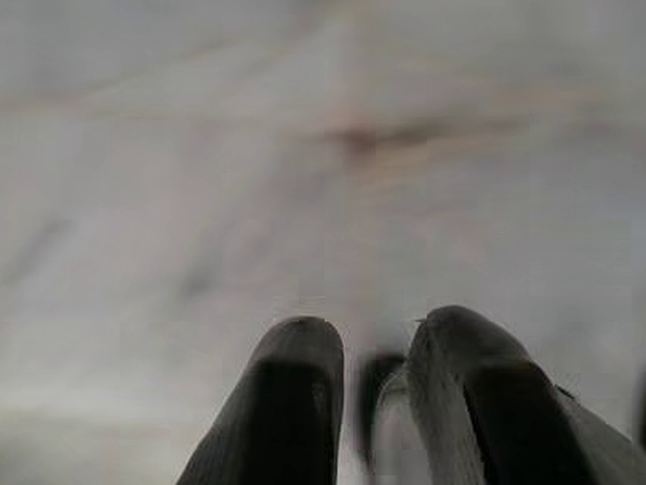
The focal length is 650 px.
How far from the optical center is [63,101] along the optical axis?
84.1 cm

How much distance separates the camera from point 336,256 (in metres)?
0.72

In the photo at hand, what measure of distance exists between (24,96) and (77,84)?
7.2 centimetres

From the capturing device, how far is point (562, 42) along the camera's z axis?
81.2 cm

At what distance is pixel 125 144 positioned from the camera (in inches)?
32.34

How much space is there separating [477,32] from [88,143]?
1.638 ft

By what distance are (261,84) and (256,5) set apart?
10.2cm

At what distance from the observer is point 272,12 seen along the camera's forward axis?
821 mm

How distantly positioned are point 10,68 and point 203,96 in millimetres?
261

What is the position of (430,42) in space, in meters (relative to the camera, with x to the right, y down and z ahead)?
(0.130, -0.240, 0.805)

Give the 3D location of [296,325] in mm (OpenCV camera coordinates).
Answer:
(-4, 13, 97)

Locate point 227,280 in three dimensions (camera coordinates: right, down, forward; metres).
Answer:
(-0.108, 0.045, 0.741)

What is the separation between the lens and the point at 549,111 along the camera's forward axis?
800 millimetres

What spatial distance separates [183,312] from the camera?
29.45 inches

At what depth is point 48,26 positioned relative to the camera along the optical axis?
85.3 centimetres

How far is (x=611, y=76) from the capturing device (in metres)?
0.81

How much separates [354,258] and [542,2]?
40.2cm
